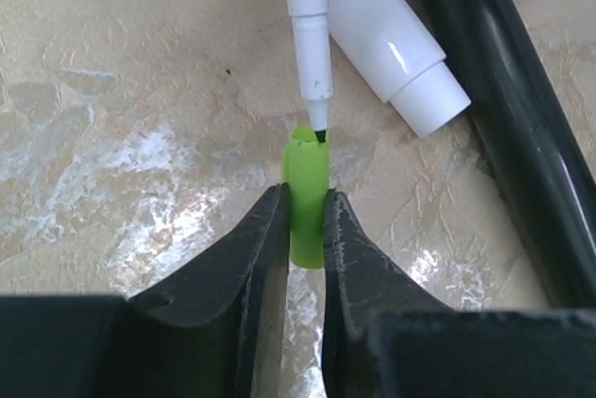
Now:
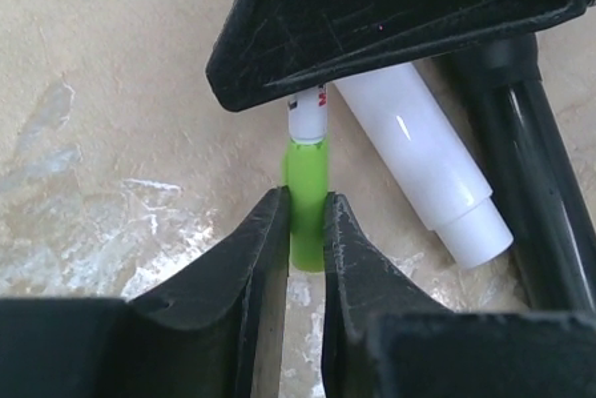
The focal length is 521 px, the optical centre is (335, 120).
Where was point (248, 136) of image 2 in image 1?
[187, 22]
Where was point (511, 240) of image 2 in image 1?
[468, 103]
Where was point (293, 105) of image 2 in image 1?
moved
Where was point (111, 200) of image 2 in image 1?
[40, 89]
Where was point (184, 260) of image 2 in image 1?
[126, 150]
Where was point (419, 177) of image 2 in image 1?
[370, 44]
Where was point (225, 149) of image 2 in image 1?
[163, 36]
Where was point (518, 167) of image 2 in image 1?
[470, 29]
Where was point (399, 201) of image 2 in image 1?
[353, 81]
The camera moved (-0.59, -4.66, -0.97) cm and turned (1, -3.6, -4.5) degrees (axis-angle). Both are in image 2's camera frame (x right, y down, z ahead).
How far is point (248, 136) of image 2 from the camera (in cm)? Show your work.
In image 1: (187, 22)
Lens distortion: small
Corrected for the turn = (187, 22) rotated by (-1, 3.6, 4.5) degrees = (230, 23)
Disparity in y = 23 − 136 = -113 px
Pixels from centre = 23 − 120 = -97 px
Depth = (focal length × move down − pixels from centre × move ahead) / disparity = (521 × (-4.66) − (-97) × (-0.97)) / (-113) = (-2427.86 − 94.09) / (-113) = -2521.95 / (-113) = 22.3 cm
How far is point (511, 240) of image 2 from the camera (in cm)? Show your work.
In image 1: (468, 103)
Lens distortion: small
Corrected for the turn = (468, 103) rotated by (-1, 3.6, 4.5) degrees = (504, 124)
Disparity in y = 124 − 240 = -116 px
Pixels from centre = 124 − 120 = 4 px
Depth = (focal length × move down − pixels from centre × move ahead) / disparity = (521 × (-4.66) − 4 × (-0.97)) / (-116) = (-2427.86 − (-3.88)) / (-116) = -2423.98 / (-116) = 20.9 cm
